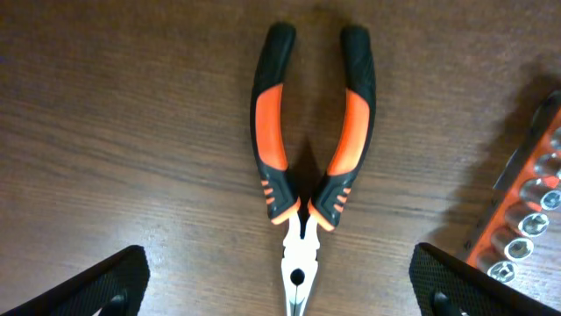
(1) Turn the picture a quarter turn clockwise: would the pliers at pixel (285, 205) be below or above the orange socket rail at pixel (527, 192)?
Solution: above
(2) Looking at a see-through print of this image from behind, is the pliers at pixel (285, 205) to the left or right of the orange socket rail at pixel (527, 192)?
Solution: right
